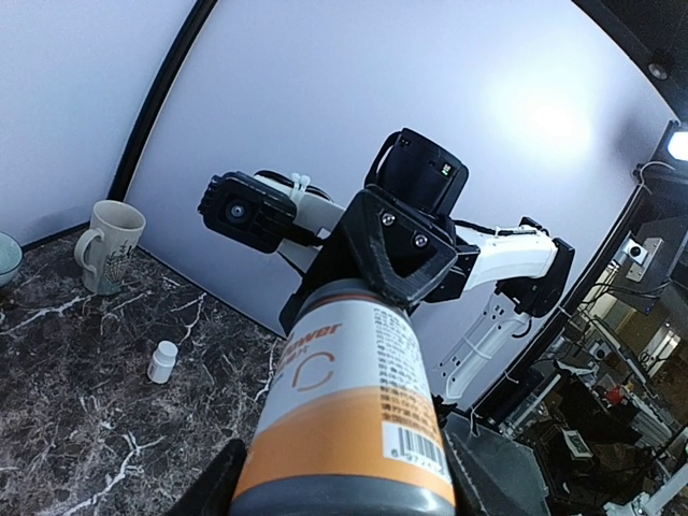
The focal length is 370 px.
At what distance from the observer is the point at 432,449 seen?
7.0cm

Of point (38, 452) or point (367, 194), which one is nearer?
point (367, 194)

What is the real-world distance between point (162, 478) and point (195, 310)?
63.3 centimetres

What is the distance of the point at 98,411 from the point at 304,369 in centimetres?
42.8

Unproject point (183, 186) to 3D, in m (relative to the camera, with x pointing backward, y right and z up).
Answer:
(-0.740, -0.326, 0.158)

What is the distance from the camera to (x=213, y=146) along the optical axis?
70.9cm

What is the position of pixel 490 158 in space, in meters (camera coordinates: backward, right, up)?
(-0.660, 0.305, 0.198)

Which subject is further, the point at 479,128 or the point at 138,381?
the point at 479,128

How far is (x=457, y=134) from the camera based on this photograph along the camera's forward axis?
0.655m

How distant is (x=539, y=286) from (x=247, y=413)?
466 mm

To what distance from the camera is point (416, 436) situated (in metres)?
0.070

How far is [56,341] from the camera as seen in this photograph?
1.329 ft

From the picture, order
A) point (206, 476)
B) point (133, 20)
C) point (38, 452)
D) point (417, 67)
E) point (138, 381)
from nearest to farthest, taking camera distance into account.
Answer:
point (206, 476) < point (38, 452) < point (138, 381) < point (133, 20) < point (417, 67)

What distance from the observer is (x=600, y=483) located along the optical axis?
7.060 feet

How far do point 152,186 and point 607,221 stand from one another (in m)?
1.024

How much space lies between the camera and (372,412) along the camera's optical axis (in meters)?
0.073

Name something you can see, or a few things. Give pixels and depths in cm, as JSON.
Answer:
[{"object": "mug", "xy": [109, 245], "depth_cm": 49.1}, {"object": "small white vial", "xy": [162, 362], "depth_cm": 45.3}]

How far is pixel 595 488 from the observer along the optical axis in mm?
2167
